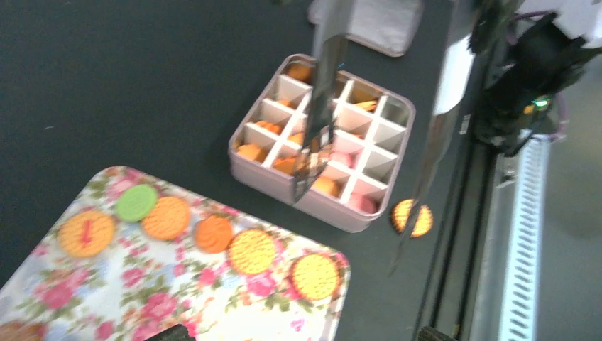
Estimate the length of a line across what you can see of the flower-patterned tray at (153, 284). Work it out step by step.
True size: about 30.3 cm
Edge pixels: (32, 253), (340, 253)
Apparent size = 340 - 32 = 308 px
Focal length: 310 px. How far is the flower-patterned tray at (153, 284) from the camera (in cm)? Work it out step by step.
Depth = focal length * true size / apparent size = 310 * 30.3 / 308 = 30.5 cm
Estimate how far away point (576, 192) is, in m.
0.452
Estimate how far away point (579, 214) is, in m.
0.435
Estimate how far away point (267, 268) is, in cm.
33.1
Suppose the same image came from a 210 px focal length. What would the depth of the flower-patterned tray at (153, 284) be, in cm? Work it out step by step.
Depth = focal length * true size / apparent size = 210 * 30.3 / 308 = 20.7 cm
